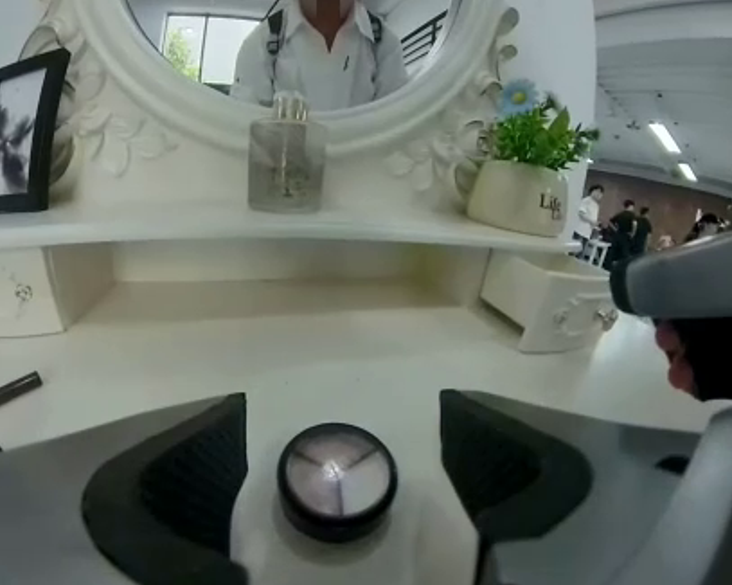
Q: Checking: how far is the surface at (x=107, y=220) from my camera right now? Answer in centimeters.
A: 14.3
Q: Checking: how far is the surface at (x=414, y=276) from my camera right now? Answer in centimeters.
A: 36.8
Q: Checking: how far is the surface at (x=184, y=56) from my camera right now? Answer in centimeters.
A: 18.8
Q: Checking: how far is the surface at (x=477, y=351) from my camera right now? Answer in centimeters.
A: 23.1
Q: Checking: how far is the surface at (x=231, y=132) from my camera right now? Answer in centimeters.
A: 21.2
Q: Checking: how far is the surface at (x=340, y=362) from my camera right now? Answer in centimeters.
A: 19.8
